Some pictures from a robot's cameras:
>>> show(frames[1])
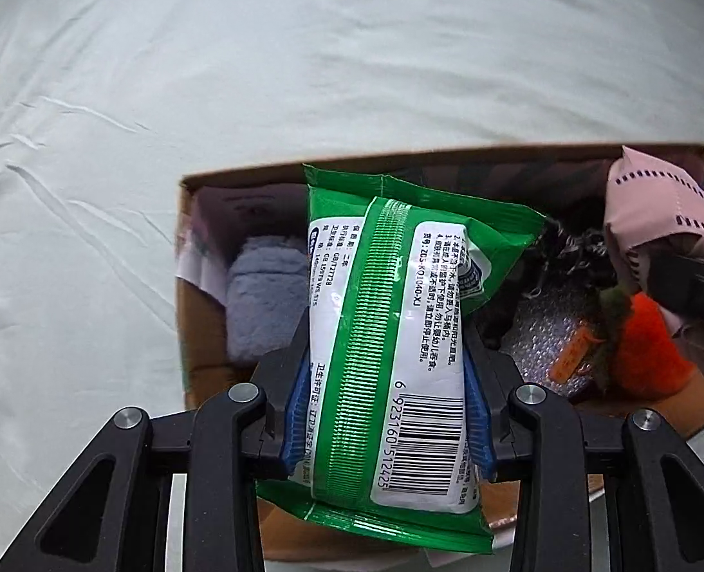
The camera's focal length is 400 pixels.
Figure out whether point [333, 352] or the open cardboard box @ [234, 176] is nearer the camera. point [333, 352]
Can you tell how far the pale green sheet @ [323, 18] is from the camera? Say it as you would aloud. two hundred seventy-two millimetres
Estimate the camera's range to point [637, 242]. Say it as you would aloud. one hundred eleven millimetres
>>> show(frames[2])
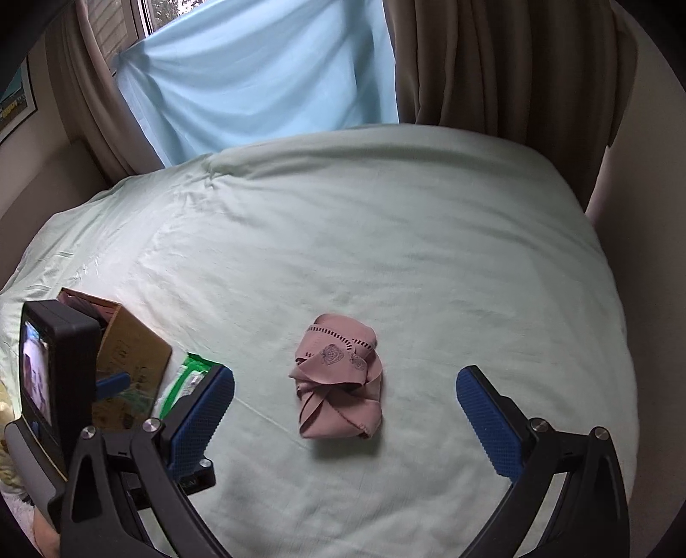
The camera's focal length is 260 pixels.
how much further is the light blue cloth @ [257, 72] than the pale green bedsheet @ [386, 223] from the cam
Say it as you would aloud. two hundred eighty-one millimetres
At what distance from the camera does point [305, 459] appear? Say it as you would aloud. one hundred seventy-seven millimetres
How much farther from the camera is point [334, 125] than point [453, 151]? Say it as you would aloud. three hundred forty-six millimetres
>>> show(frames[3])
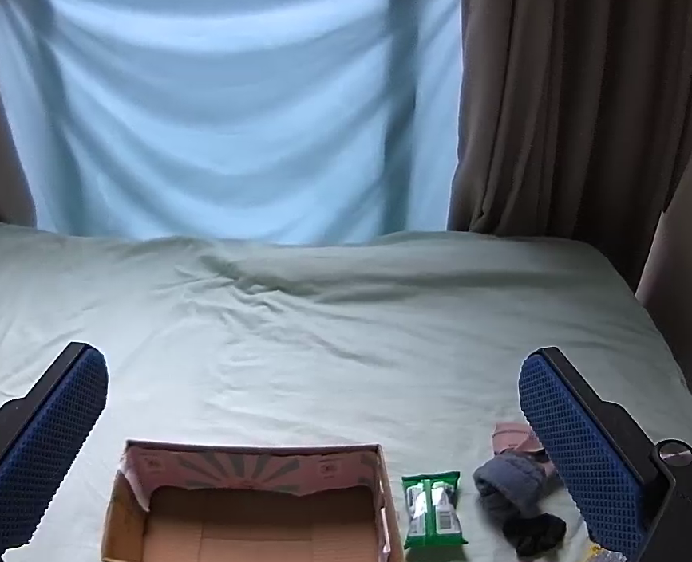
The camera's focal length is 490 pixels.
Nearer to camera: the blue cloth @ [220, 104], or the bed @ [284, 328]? the bed
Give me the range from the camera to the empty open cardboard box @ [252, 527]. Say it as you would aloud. five hundred twenty-seven millimetres
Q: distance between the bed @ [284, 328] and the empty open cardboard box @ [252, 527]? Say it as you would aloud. three hundred sixty-six millimetres
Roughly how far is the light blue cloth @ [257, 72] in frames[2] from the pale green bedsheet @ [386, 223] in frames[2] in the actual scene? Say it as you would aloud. seven hundred forty-two millimetres
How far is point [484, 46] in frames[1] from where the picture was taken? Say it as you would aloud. two hundred sixty-eight millimetres
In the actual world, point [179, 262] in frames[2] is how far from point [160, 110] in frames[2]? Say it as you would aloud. nine hundred sixty-nine millimetres
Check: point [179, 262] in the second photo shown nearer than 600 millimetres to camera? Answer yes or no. yes
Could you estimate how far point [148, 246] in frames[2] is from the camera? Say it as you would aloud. four hundred thirty millimetres
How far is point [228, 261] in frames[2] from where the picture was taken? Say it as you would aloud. three hundred forty millimetres
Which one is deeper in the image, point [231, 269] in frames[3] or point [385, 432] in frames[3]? point [231, 269] in frames[3]
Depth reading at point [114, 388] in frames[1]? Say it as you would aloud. two hundred twenty-nine millimetres
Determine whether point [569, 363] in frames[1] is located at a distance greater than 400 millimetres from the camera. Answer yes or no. no
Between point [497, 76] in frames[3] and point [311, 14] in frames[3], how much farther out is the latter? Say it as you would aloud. one hundred twenty-seven millimetres
